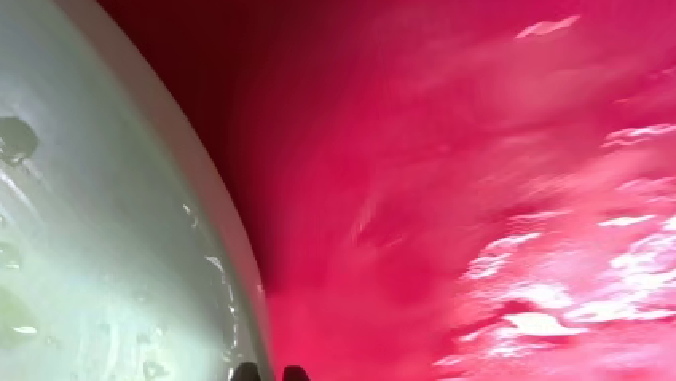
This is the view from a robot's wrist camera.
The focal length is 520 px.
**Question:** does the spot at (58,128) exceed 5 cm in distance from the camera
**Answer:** yes

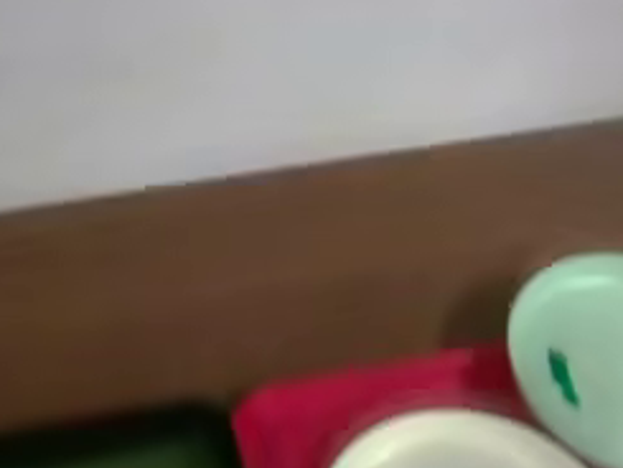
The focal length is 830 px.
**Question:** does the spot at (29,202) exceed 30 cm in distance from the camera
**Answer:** yes

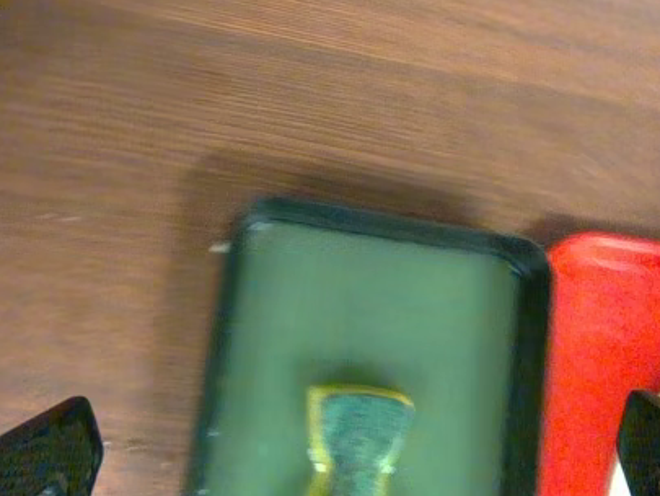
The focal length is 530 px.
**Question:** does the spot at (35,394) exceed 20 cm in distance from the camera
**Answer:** yes

